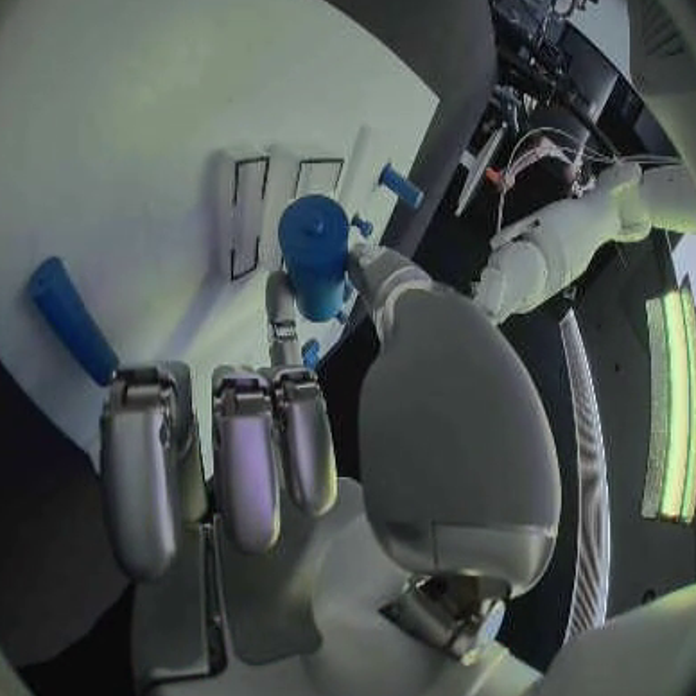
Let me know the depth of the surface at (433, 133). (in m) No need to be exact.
Roughly 0.27m from the viewpoint.
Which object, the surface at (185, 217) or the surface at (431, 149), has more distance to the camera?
I think the surface at (431, 149).
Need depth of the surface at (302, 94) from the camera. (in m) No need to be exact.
Maybe 0.10m.
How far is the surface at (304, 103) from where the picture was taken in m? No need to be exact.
Approximately 0.10m.
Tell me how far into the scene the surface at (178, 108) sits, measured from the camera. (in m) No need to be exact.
0.06m.
